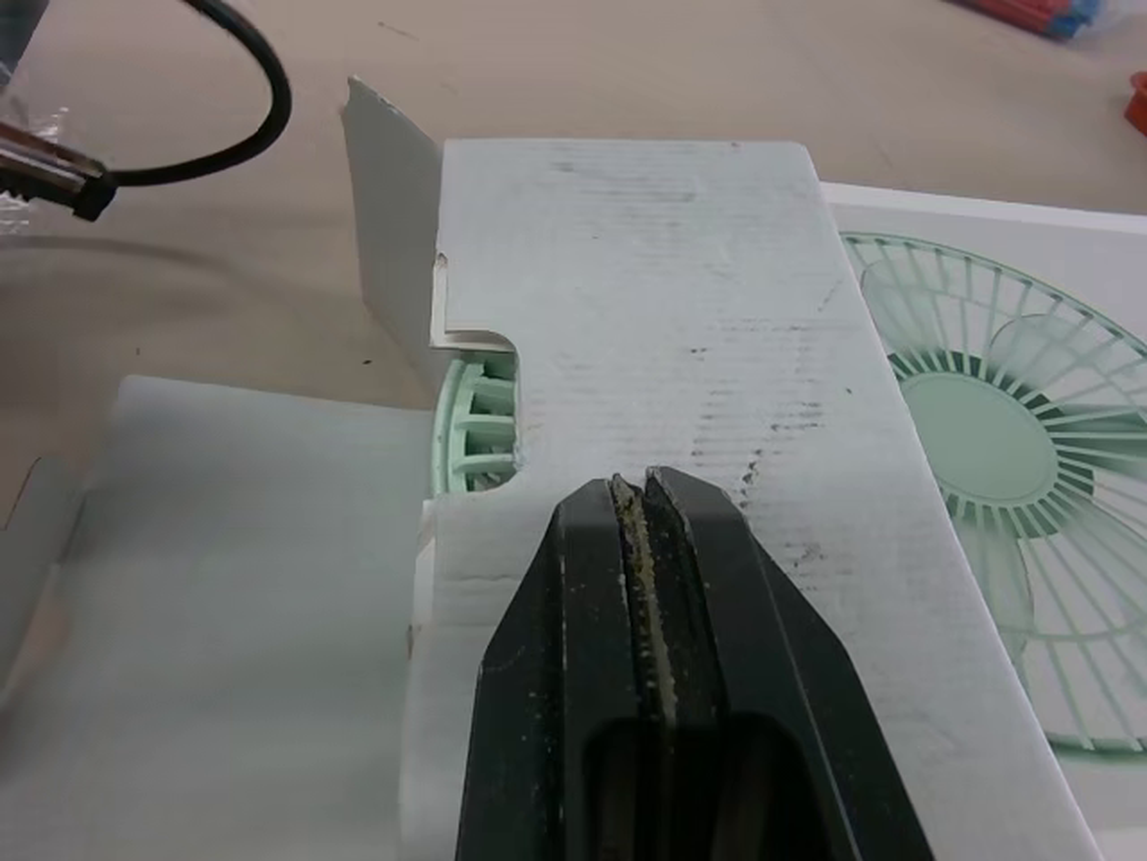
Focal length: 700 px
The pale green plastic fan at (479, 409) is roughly 0.5 inches across.
